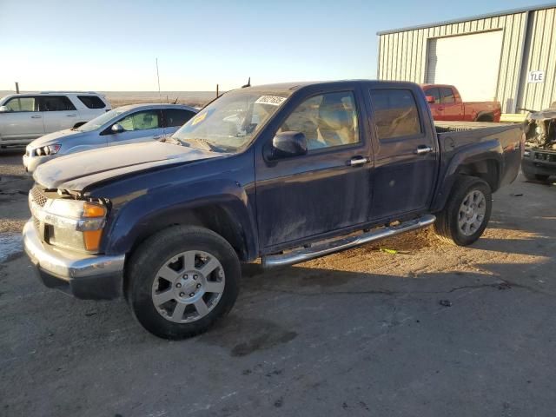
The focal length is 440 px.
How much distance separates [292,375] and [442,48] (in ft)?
71.4

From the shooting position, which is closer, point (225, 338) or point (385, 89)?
point (225, 338)

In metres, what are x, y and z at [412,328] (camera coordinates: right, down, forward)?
(1.03, 0.92, 3.40)

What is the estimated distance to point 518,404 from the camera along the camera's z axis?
101 inches

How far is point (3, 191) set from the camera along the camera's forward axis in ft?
27.6

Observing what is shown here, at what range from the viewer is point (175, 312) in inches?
126

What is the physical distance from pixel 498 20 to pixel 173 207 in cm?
2020

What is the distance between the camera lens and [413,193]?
15.0 ft

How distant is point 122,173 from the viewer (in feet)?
10.0

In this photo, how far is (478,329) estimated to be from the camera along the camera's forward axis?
11.1 ft

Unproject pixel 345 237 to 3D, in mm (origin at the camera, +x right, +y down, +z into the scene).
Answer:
(642, 277, 4211)

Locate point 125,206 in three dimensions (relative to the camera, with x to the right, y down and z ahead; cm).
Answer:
(-101, -1, 293)

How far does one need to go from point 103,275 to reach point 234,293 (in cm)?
98

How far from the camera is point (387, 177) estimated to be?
4.26 m

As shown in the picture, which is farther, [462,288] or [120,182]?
[462,288]

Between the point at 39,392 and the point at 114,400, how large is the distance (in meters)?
0.49

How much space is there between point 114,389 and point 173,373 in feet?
1.20

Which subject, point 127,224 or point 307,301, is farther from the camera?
point 307,301

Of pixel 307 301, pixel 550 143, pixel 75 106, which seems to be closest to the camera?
pixel 307 301

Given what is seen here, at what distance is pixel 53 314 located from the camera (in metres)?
3.67

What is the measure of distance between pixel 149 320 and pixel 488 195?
4173mm

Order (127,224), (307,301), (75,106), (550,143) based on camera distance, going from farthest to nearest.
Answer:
(75,106), (550,143), (307,301), (127,224)

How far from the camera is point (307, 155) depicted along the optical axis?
3.70m
